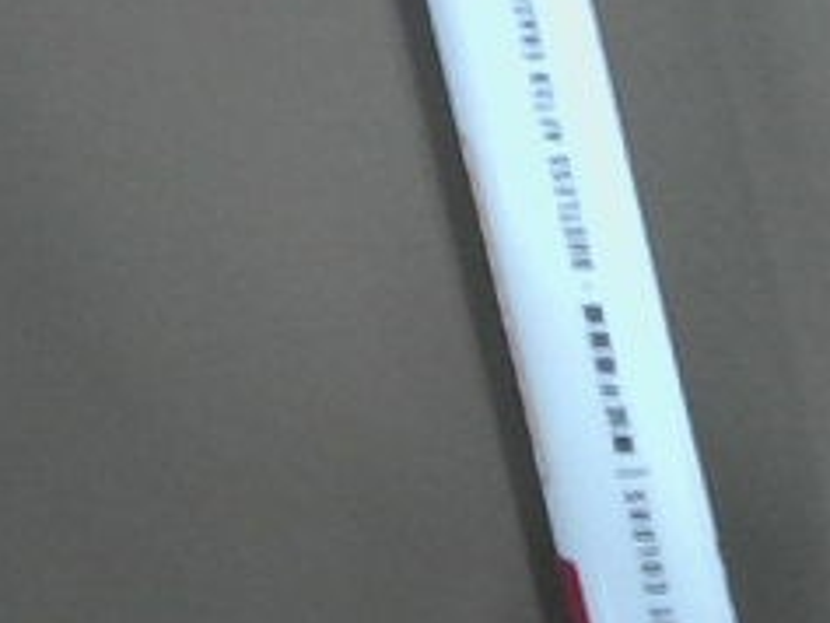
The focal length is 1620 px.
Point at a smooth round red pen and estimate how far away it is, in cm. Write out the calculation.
Pixel: (579, 383)
Opposite edges: (506, 337), (659, 301)
Size in pixels = √((659 − 506)² + (337 − 301)²) = 157 px
Actual size ≈ 1.5 cm
Depth = focal length × actual size ÷ size in pixels = 1620 × 1.5 ÷ 157 = 15.5 cm
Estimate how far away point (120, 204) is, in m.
0.17
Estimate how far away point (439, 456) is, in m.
0.17
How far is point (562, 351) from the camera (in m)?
0.15
